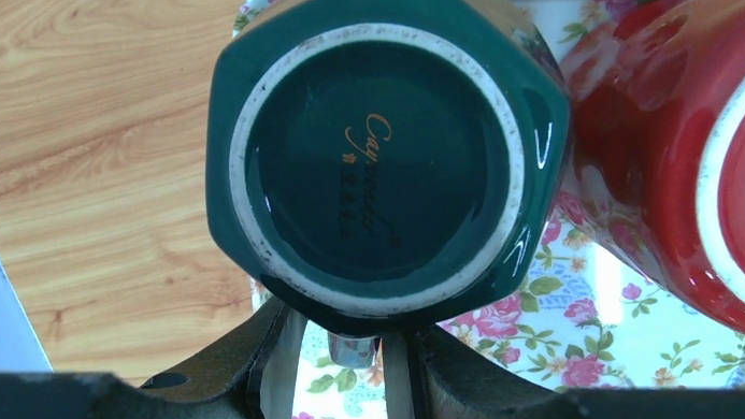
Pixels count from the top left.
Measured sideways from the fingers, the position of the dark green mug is 0.9 centimeters right.
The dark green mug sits 8.5 centimeters from the camera.
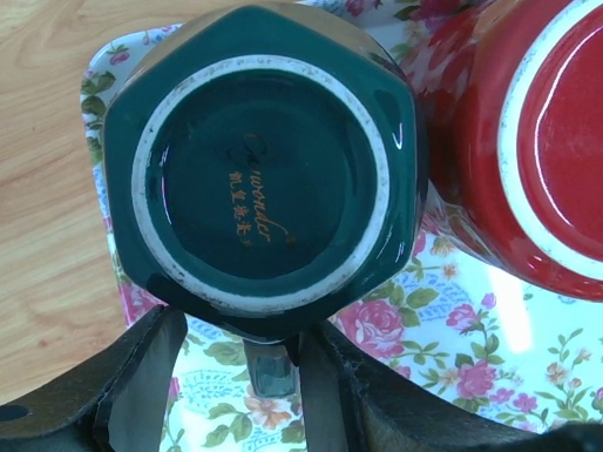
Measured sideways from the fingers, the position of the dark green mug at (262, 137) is 0.6 centimeters right.
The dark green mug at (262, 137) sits 10.6 centimeters from the camera.
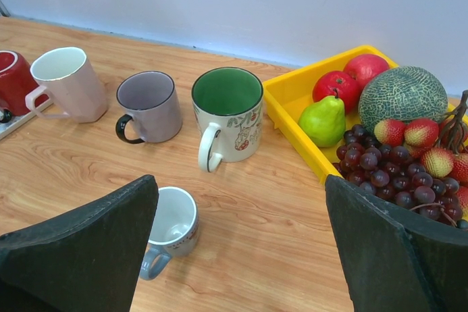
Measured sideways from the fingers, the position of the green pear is 12.3 centimeters right.
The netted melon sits 39.2 centimeters from the camera.
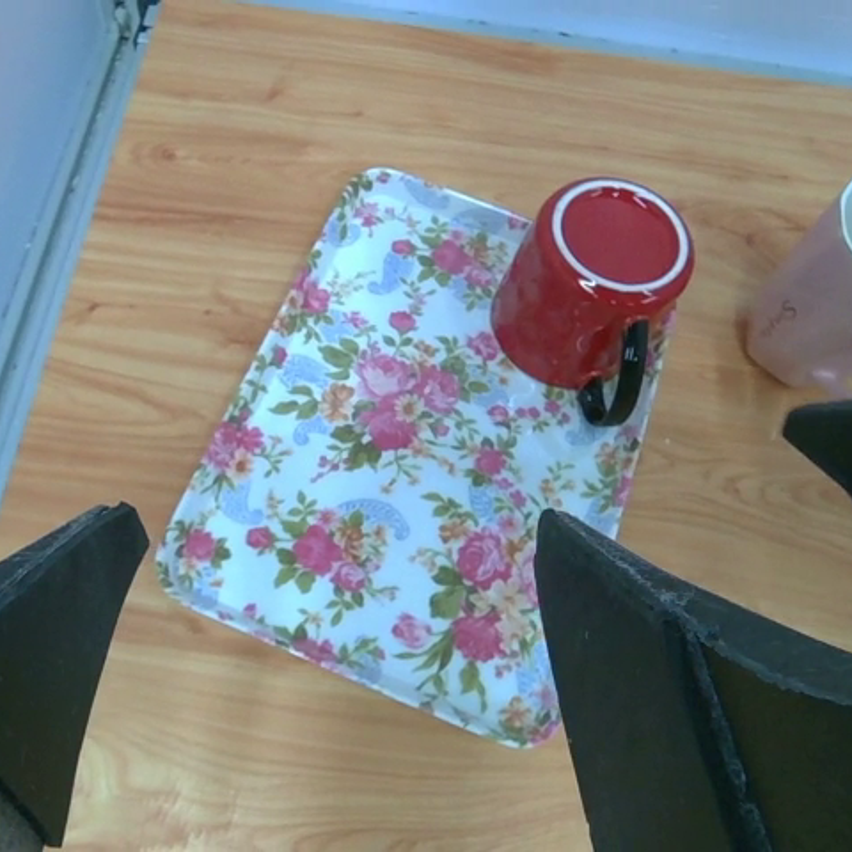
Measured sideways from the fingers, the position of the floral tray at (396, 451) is 3.5 centimeters right.
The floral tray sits 42.3 centimeters from the camera.
